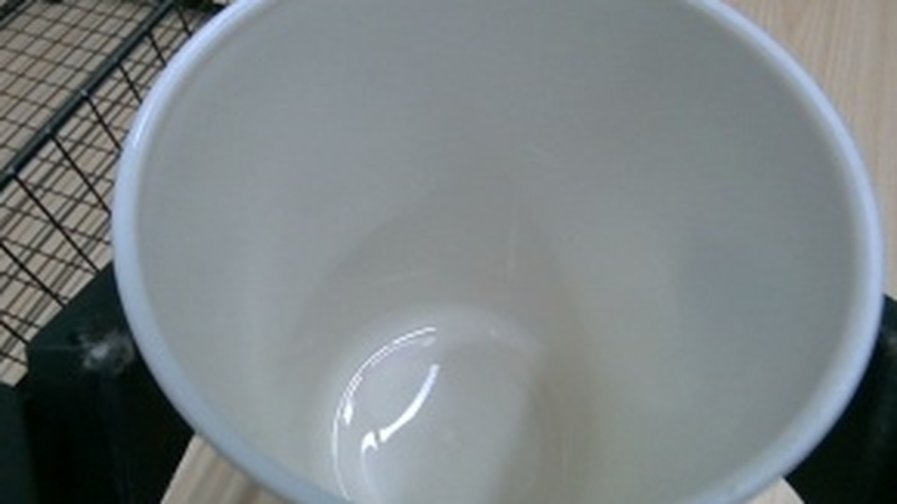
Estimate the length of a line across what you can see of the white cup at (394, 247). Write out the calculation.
True span ≈ 6.2 cm
Endpoints: (112, 247), (879, 247)
Span in pixels = 879 - 112 = 767 px
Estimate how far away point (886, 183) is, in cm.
25.6
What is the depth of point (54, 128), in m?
0.163
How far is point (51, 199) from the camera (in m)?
0.280
